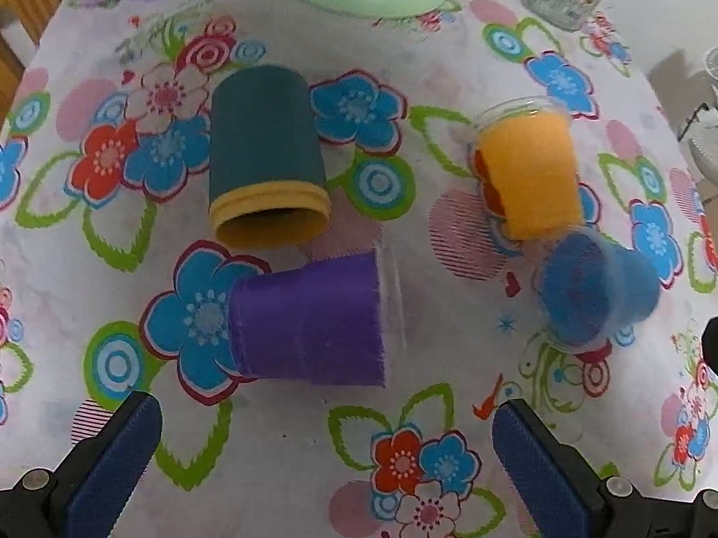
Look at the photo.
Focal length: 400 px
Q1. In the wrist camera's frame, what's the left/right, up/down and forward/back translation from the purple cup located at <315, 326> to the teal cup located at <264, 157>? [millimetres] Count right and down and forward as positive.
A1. (-27, -84, 28)

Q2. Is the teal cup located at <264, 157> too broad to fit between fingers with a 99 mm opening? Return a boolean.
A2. false

